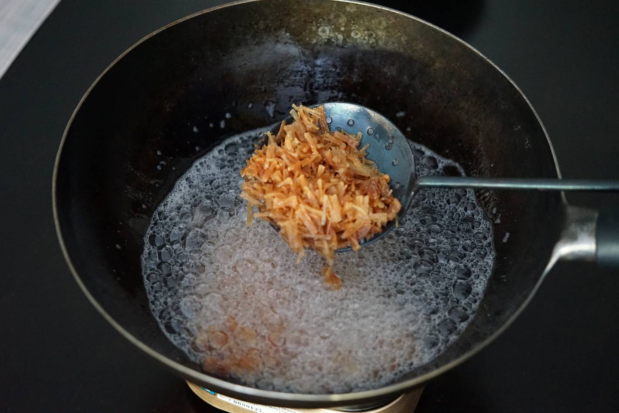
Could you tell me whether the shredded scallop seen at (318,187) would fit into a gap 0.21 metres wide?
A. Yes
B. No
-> A
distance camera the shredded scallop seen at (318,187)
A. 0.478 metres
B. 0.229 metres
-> A
